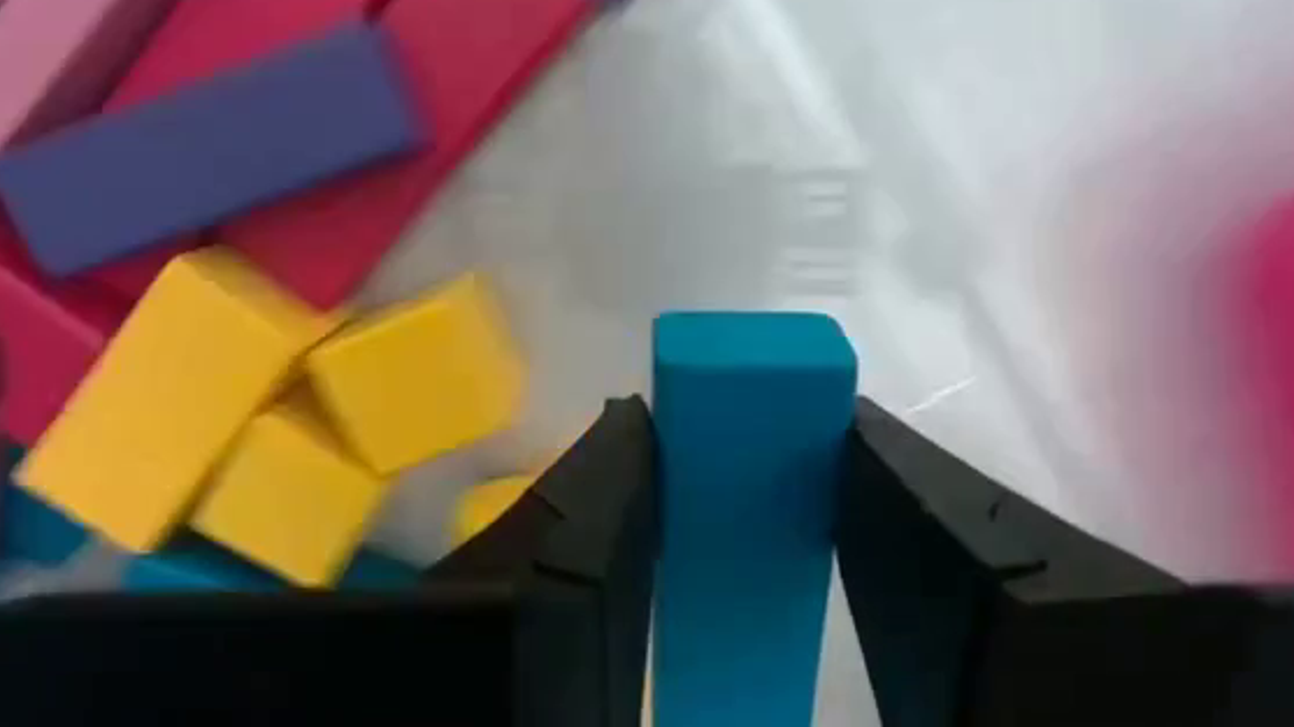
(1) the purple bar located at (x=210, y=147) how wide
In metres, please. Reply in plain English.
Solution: Best guess: 0.026m.
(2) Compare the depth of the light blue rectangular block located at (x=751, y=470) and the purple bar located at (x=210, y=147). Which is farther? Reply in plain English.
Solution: The purple bar, by depth.
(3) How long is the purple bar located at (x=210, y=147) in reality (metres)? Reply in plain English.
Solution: close to 0.081m
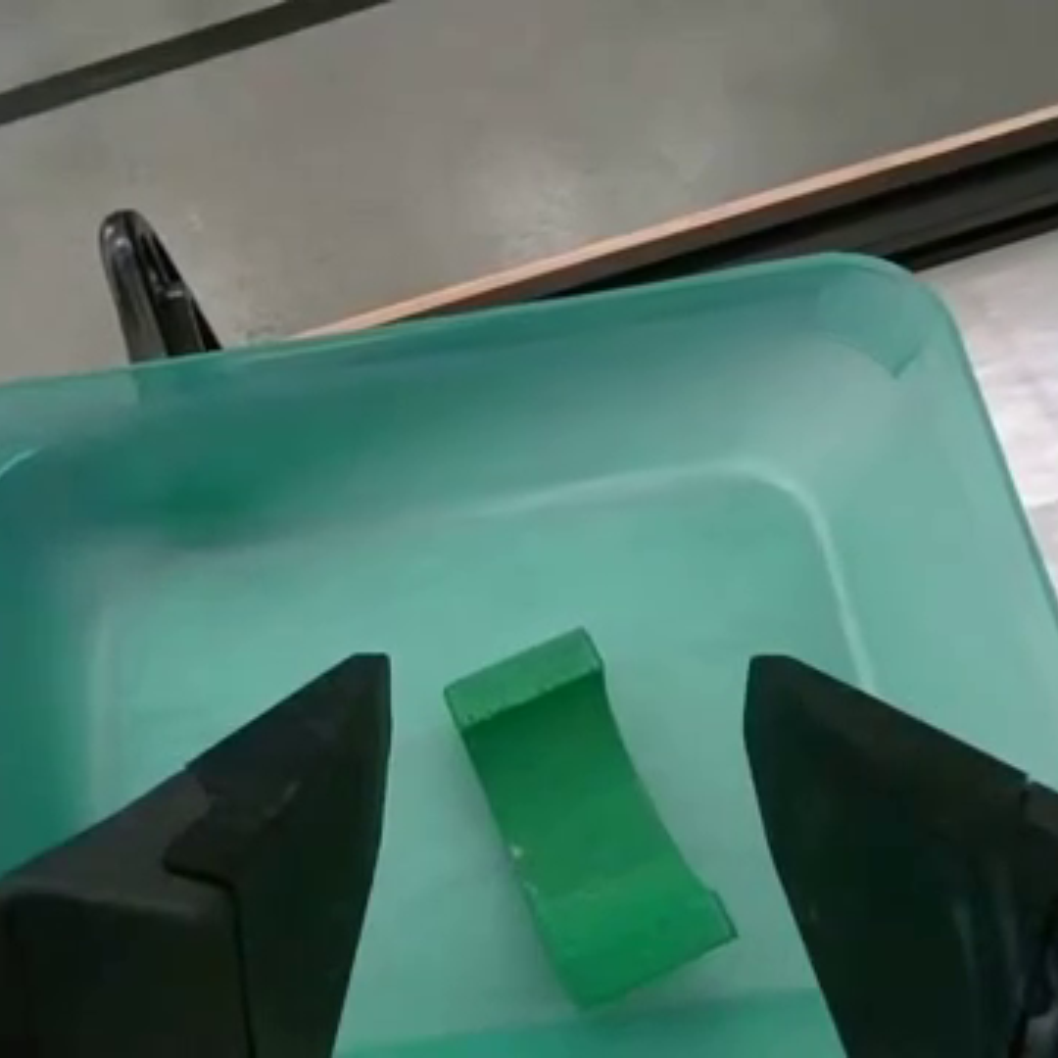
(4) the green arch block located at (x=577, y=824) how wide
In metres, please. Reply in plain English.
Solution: Best guess: 0.029m.
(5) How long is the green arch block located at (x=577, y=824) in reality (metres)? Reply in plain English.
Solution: close to 0.062m
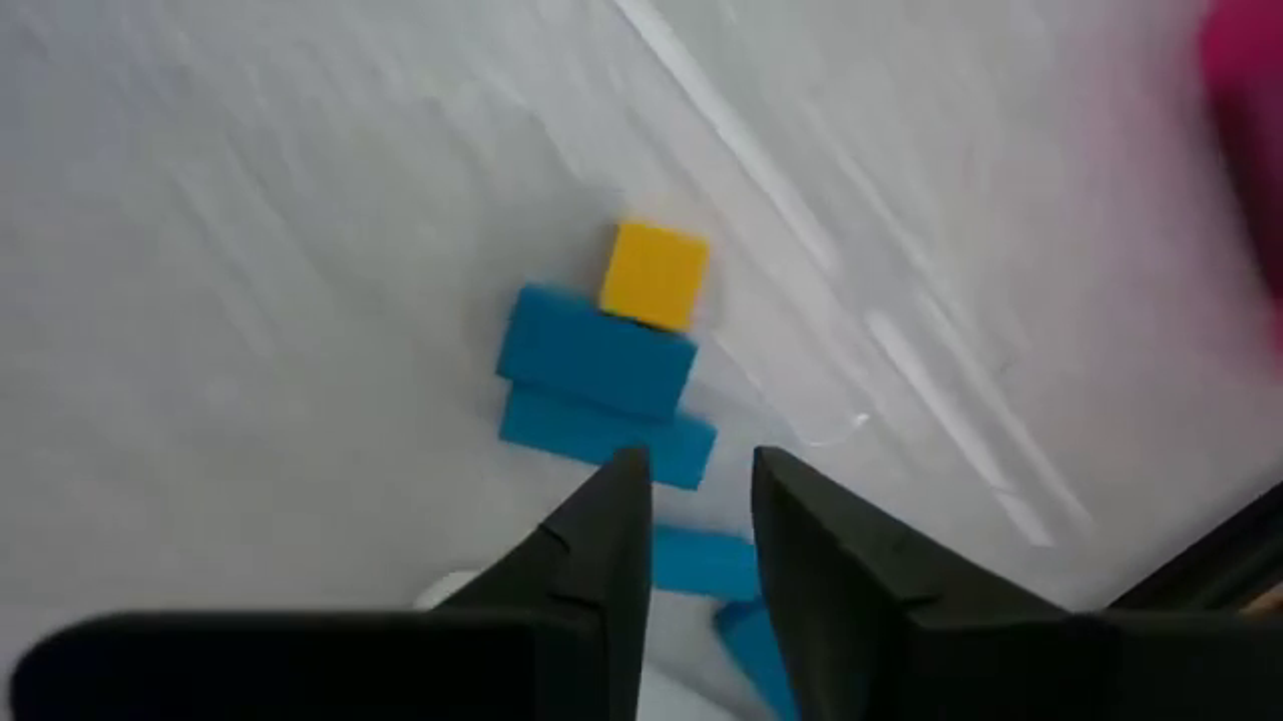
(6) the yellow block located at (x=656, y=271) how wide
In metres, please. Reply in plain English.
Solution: Best guess: 0.030m.
